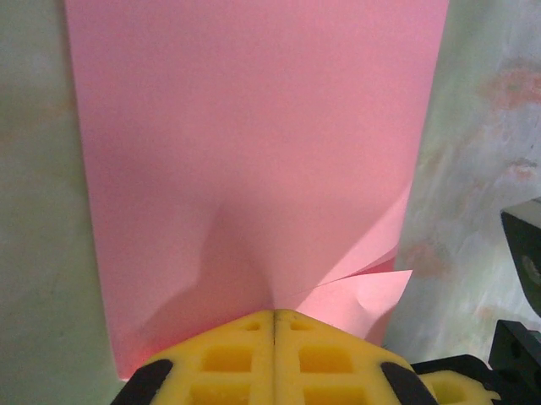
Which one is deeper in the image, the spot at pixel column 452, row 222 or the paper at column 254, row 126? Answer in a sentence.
The spot at pixel column 452, row 222, it's more distant.
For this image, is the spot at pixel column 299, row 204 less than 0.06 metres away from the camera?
no
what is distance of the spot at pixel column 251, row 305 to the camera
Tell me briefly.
Looks like 0.090 metres.
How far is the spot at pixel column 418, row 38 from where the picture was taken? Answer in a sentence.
I'd say 0.113 metres.
